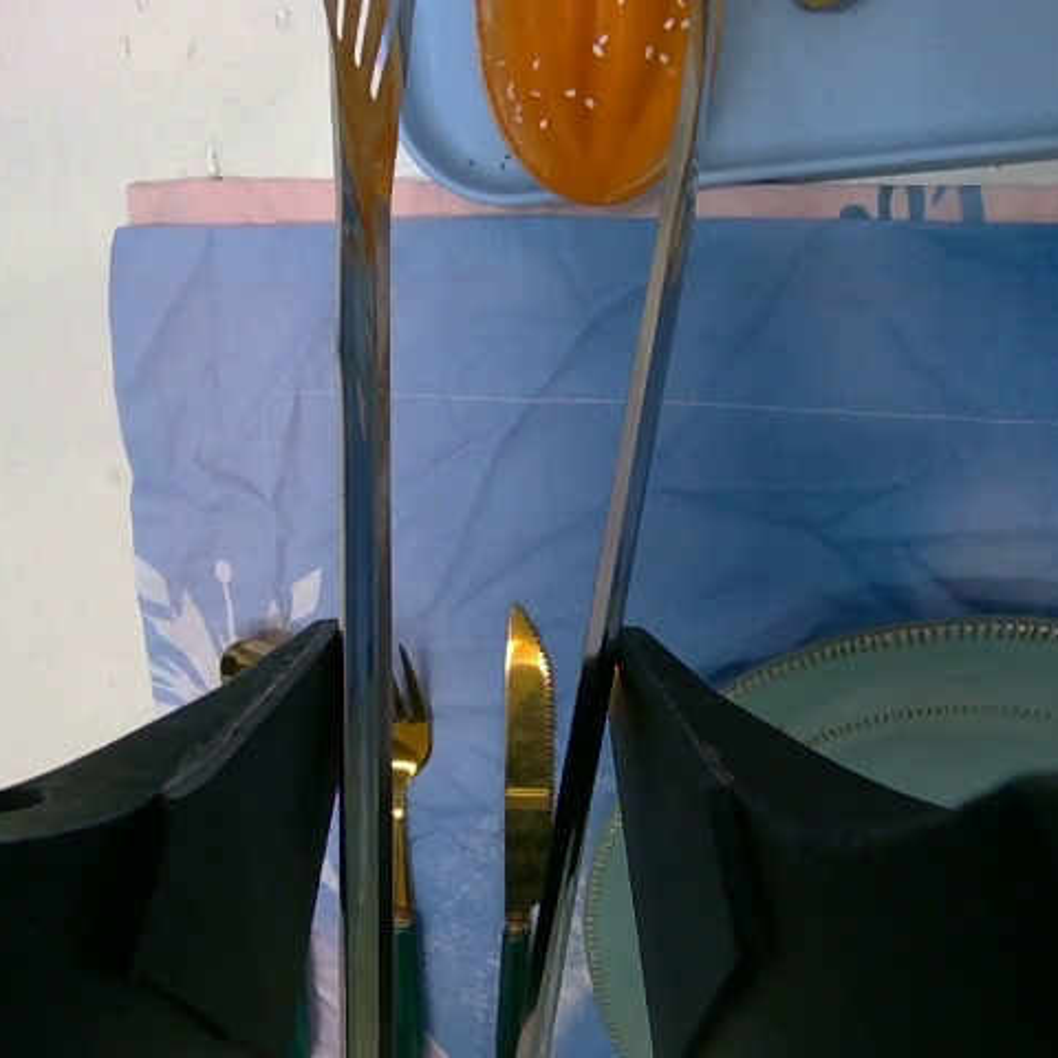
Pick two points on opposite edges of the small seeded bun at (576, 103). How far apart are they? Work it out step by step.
Physical span ≈ 4.2 cm
Edge pixels: (490, 103), (677, 103)
Span in pixels = 677 − 490 = 187 px
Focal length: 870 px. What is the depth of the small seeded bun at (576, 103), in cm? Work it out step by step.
Depth = focal length × physical span ÷ span in pixels = 870 × 4.2 ÷ 187 = 19.5 cm
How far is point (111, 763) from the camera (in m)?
0.086
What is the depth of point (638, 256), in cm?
22.8
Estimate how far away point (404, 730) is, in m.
0.282
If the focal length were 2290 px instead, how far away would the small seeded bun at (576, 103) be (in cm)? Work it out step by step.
Depth = focal length × physical span ÷ span in pixels = 2290 × 4.2 ÷ 187 = 51.4 cm
